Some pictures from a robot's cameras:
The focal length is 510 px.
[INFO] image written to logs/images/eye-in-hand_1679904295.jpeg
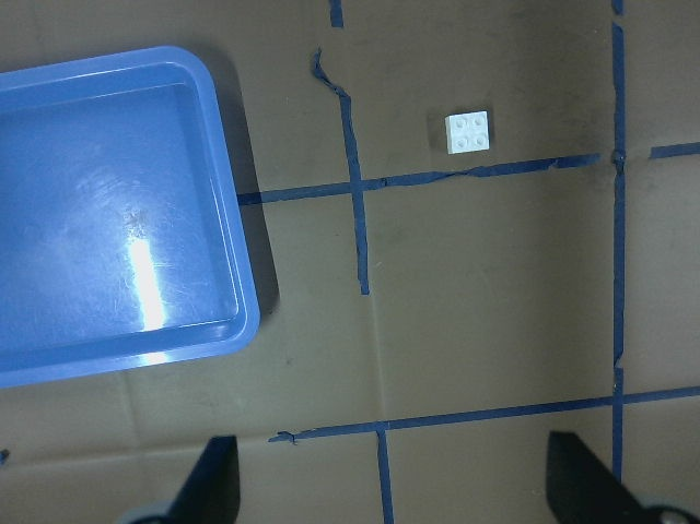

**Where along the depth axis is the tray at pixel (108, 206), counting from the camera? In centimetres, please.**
Approx. 45.8 cm.

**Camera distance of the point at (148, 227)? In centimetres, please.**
Approx. 46.2 cm.

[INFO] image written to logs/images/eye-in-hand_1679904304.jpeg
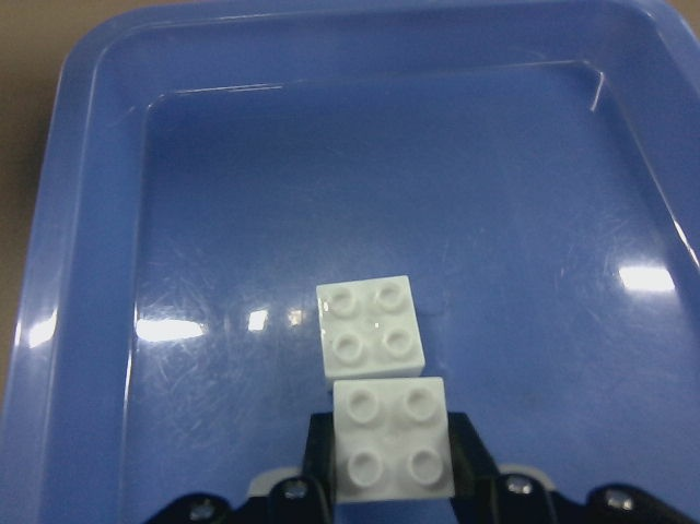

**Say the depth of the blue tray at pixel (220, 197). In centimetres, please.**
Approx. 21.2 cm.

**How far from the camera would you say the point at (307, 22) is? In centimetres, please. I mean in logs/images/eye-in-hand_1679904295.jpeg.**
Approx. 42.6 cm.

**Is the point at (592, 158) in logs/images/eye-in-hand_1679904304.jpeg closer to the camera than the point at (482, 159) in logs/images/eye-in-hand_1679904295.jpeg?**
Yep.

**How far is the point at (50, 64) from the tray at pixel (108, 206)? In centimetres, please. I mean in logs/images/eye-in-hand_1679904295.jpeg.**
Approx. 12.9 cm.

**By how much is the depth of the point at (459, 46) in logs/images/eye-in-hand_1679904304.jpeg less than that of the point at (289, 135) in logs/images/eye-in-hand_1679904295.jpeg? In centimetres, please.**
20.6 cm.

